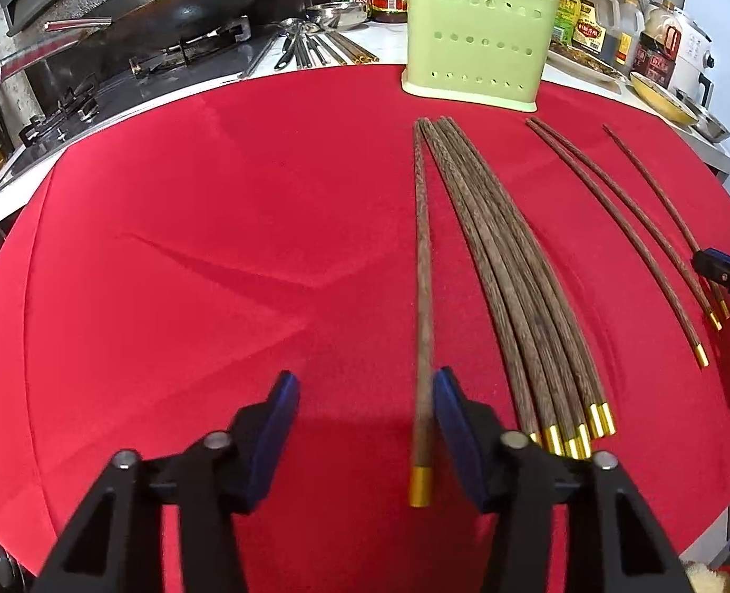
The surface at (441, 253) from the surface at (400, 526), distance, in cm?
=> 12.7
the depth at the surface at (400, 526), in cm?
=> 9.8
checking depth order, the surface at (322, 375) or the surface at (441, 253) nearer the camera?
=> surface at (322, 375)
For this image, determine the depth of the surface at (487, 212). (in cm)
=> 17.1
